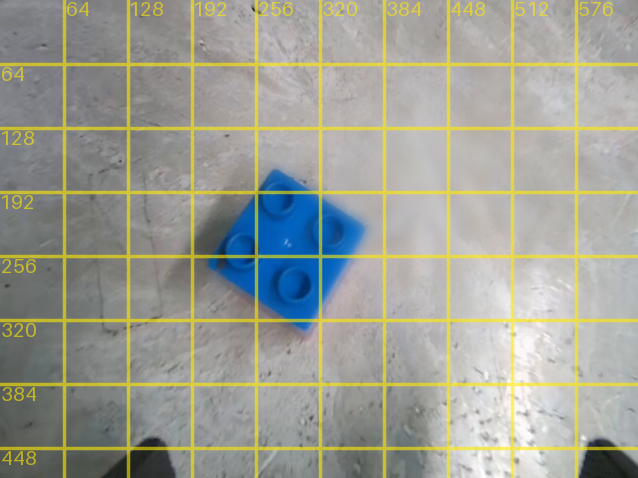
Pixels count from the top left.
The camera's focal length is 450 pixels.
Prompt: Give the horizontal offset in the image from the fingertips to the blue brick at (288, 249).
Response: left by 2.4 cm

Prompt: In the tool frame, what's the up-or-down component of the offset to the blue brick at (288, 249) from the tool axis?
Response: up by 2.1 cm

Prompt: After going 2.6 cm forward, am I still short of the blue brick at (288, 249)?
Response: yes

